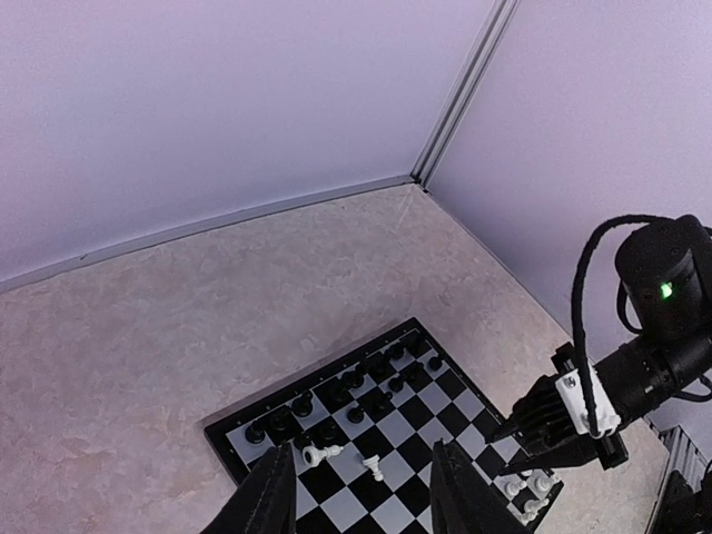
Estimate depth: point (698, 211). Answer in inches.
17.3 inches.

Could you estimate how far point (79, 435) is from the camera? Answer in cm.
26.6 centimeters.

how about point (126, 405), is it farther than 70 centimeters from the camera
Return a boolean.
False

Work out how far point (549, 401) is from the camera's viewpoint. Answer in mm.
202 millimeters.

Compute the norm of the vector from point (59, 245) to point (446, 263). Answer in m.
0.550 meters.

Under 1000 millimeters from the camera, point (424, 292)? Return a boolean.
True

